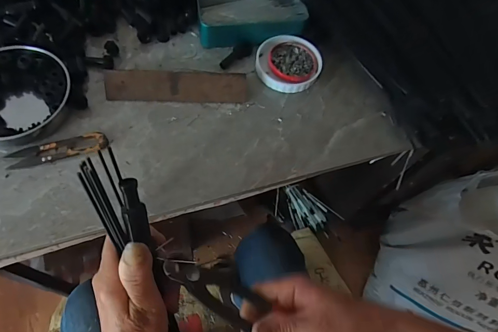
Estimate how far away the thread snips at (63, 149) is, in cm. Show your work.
Opposite edges: (7, 167), (109, 144)
Real span ≈ 12.6 cm
Apparent span = √((109 − 7)² + (167 − 144)²) = 105 px
Focal length ≈ 330 px
Depth = focal length × real span / apparent span = 330 × 12.6 / 105 = 39.6 cm
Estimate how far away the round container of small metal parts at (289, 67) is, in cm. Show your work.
Opposite edges: (255, 64), (323, 64)
Real span ≈ 9.3 cm
Apparent span = 323 − 255 = 68 px
Depth = focal length × real span / apparent span = 330 × 9.3 / 68 = 45.1 cm
